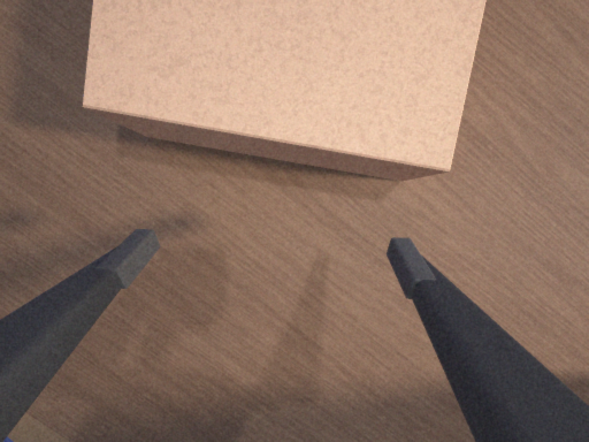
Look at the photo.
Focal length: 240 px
[request] closer one? the spot at (x=403, y=159) / the spot at (x=544, y=76)
[reply] the spot at (x=403, y=159)
[request] For this image, determine the depth of the box seen at (x=290, y=77).
[reply] 9.0 cm
[request] Using depth, how far is the spot at (x=403, y=159) from the box seen at (x=290, y=77)?
[reply] 5.4 cm
[request] Give me the direct distance from the spot at (x=213, y=216) to the spot at (x=544, y=76).
[reply] 20.3 cm
[request] Distance from camera to the spot at (x=213, y=216): does it exceed 26 cm? Reply YES or NO.
[reply] NO
[request] Quick one: depth of the spot at (x=295, y=211)?
[reply] 13.6 cm
[request] What is the distance between the camera and the spot at (x=374, y=245)?
[reply] 13.8 cm
